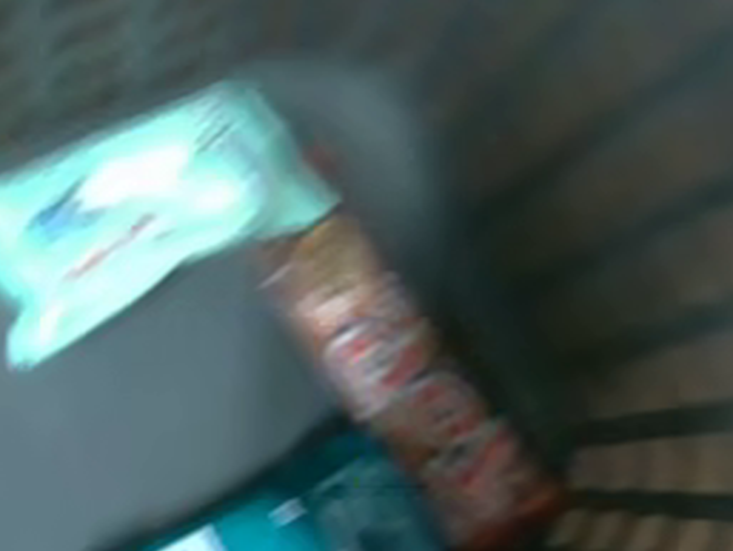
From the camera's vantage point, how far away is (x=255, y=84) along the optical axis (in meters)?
0.369

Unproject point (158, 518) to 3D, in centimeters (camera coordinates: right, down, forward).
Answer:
(-7.7, 8.9, 33.7)

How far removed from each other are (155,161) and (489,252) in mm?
135

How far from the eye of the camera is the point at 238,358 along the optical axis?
35.8 cm

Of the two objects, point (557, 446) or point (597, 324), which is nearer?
point (597, 324)

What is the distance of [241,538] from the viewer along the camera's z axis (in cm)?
30.9

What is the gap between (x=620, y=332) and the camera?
0.317 m

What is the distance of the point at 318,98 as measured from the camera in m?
0.376

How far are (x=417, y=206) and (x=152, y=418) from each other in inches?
5.22

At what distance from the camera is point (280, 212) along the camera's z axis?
1.170ft

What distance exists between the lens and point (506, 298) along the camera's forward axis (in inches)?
14.61

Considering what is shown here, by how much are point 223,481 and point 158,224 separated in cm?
10.0

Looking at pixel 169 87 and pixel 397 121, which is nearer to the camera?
pixel 169 87

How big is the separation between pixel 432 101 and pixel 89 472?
192 mm

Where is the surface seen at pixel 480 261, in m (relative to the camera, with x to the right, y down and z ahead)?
(0.045, -0.006, 0.375)

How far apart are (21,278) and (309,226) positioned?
0.108 meters

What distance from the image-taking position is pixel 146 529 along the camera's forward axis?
33.5 cm

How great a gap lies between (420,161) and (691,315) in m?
0.136

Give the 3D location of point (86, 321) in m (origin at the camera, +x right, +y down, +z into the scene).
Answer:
(-0.101, 0.016, 0.330)

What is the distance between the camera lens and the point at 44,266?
327 millimetres
